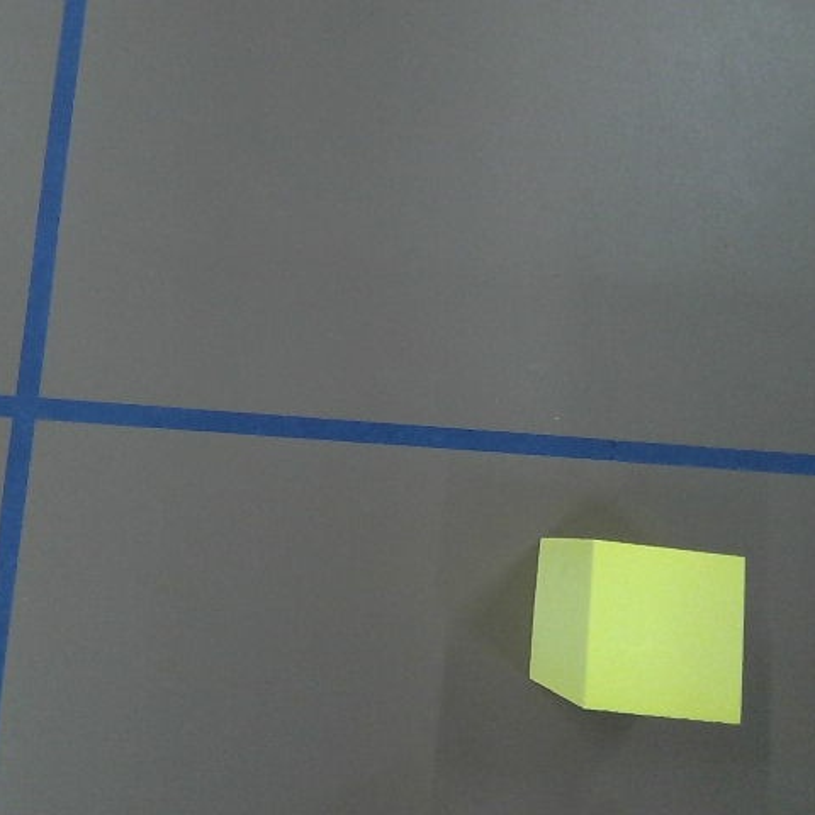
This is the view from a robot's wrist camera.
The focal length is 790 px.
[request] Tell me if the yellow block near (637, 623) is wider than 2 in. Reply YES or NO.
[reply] YES
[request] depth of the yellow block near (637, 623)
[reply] 29.6 cm
